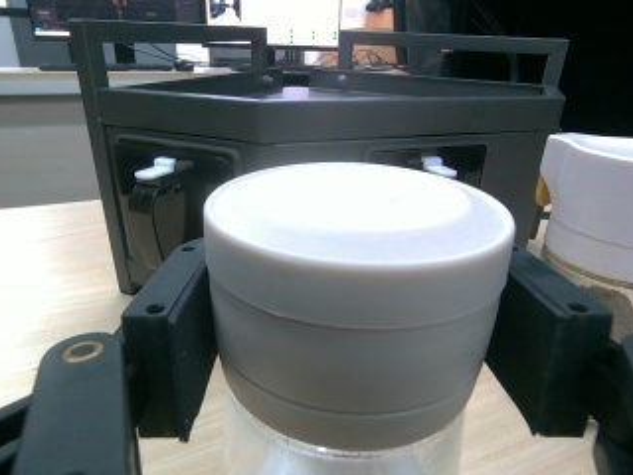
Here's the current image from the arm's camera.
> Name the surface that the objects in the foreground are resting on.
A light wooden tabletop
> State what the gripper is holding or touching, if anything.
The white lid of a clear container
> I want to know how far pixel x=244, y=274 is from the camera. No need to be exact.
~7 centimetres.
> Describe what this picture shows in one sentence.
A black gripper holds a clear container by its white lid on a light wooden table, with a dark grey box with handles behind it, another white-topped item to the right and monitors in the background.
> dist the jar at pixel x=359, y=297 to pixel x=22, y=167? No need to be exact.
~164 centimetres.
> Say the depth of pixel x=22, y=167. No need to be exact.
~137 centimetres.
